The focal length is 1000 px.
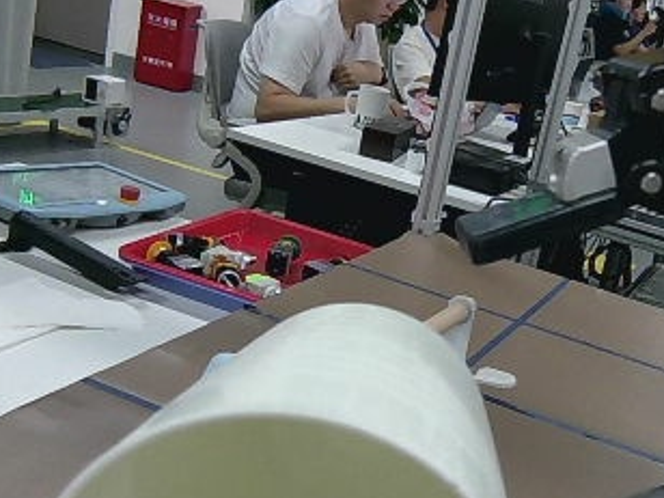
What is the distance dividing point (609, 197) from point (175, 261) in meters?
1.11

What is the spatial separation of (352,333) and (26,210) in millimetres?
1252

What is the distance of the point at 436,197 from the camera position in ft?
4.68

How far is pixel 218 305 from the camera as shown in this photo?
123.3cm

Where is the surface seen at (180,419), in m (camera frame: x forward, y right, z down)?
(0.159, -0.023, 0.027)

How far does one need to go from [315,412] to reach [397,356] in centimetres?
4.4

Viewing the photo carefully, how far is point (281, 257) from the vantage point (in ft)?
4.49

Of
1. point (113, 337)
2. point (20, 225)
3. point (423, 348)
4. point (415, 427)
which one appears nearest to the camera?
point (415, 427)

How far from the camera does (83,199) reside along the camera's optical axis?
4.813 feet

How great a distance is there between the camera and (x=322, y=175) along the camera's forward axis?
2.35m

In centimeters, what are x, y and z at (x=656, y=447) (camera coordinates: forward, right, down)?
(92.1, 30.7, 18.9)

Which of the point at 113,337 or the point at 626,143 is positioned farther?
the point at 113,337

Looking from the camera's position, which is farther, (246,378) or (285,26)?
(285,26)

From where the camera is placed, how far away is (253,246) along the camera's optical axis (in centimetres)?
142.6

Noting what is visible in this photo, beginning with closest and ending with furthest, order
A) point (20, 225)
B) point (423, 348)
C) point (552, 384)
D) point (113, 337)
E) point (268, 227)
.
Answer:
point (423, 348) < point (552, 384) < point (113, 337) < point (20, 225) < point (268, 227)

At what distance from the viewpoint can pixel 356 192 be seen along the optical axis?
2.27m

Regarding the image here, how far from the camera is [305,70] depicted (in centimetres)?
272.1

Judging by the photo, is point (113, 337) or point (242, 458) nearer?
point (242, 458)

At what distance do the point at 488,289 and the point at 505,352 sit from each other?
0.20 meters

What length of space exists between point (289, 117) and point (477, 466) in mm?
2552

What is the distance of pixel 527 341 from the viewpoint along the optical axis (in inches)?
44.34

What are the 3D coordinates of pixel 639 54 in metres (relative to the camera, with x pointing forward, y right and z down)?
(0.225, 0.071, -0.045)

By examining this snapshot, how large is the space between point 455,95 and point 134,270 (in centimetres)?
48.8
